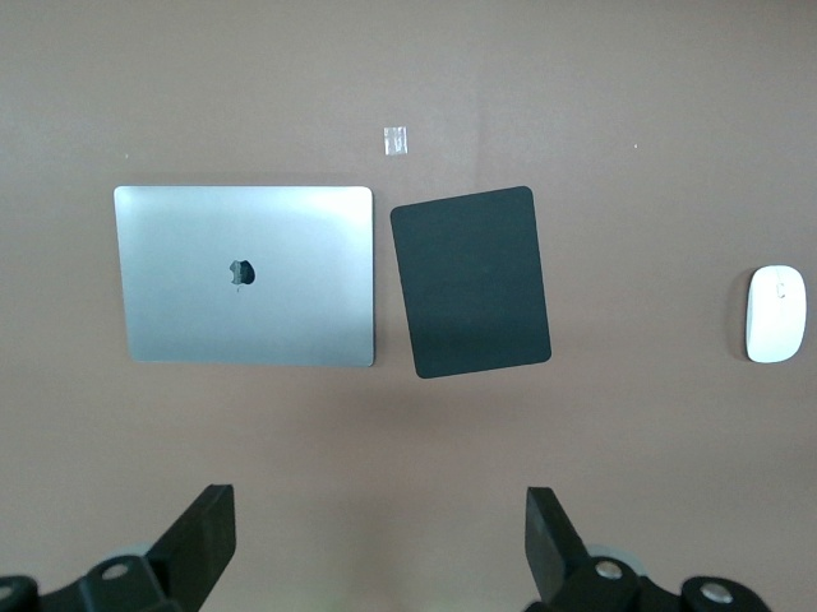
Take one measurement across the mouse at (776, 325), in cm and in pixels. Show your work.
Real size ~ 11.0 cm
Edges: (776, 265), (776, 361)
Size in pixels = 361 - 265 = 96 px
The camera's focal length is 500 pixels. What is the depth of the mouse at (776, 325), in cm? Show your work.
Depth = focal length * real size / size in pixels = 500 * 11.0 / 96 = 57.3 cm
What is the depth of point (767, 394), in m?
0.58
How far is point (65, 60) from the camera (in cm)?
55.2
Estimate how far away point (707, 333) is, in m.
0.57
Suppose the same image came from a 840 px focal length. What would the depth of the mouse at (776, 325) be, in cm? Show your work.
Depth = focal length * real size / size in pixels = 840 * 11.0 / 96 = 96.2 cm
